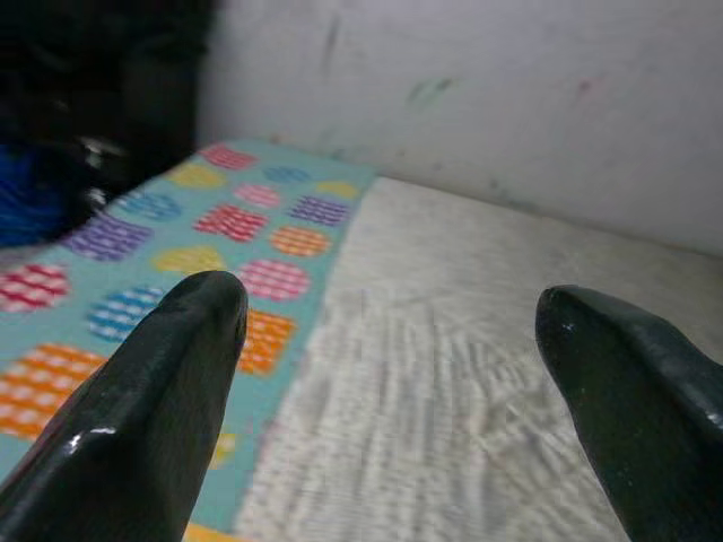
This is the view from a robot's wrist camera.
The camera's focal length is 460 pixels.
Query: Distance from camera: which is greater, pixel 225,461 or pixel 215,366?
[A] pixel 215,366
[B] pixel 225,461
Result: B
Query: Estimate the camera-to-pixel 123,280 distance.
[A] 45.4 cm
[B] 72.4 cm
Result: B
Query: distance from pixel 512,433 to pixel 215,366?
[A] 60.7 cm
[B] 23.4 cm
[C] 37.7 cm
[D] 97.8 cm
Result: A
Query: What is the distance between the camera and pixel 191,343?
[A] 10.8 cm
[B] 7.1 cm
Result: B
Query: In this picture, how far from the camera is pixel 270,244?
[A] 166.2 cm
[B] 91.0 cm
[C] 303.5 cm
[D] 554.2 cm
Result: B
